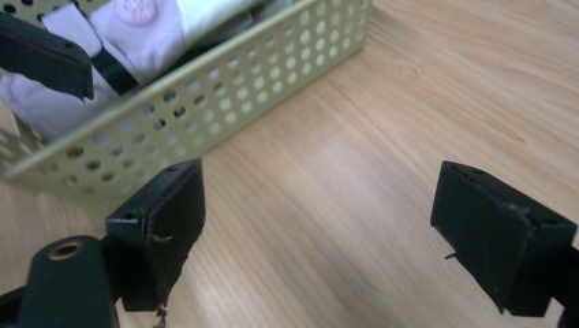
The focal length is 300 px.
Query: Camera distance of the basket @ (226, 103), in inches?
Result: 8.3 inches.
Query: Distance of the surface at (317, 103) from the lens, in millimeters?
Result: 252 millimeters.
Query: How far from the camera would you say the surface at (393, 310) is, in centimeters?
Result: 16.9 centimeters.
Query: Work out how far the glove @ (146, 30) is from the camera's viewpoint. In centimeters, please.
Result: 21.9 centimeters.
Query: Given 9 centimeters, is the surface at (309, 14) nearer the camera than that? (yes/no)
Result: No.
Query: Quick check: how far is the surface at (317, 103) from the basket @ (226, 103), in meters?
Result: 0.081 meters.
